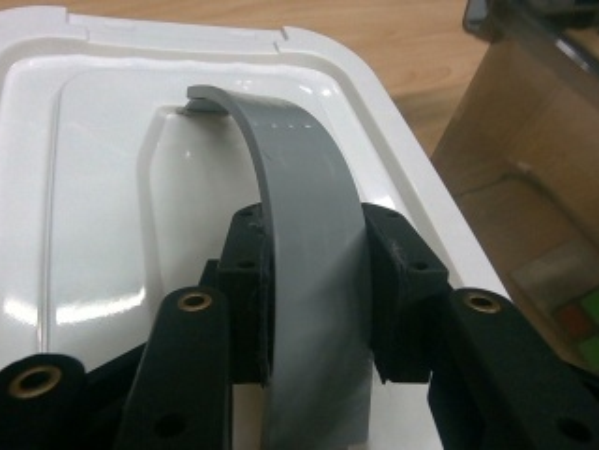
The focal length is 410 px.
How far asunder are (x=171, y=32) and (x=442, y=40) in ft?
1.053

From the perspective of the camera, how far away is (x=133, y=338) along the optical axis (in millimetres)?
96

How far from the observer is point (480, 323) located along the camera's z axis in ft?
0.216

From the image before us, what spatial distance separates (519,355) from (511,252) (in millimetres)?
232

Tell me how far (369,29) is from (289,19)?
0.080m

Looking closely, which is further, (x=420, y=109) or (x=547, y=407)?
(x=420, y=109)

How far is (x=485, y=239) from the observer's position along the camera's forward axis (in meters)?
0.273

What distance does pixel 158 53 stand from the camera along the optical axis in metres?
0.168

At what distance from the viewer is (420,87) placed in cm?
35.3

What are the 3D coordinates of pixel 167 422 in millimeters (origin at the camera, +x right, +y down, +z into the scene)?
(-15, 23, 46)

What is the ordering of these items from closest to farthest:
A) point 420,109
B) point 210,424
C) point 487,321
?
1. point 210,424
2. point 487,321
3. point 420,109

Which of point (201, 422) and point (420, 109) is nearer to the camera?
point (201, 422)

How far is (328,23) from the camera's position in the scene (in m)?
0.383

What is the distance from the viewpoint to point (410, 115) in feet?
1.073

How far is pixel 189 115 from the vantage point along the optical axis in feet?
0.523

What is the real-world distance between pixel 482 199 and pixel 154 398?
279 mm

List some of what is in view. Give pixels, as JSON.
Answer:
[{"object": "grey arched handle", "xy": [306, 216]}, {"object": "white lid", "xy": [21, 216]}]

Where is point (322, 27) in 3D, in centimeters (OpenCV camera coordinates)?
(2.1, -18.3, 37.6)
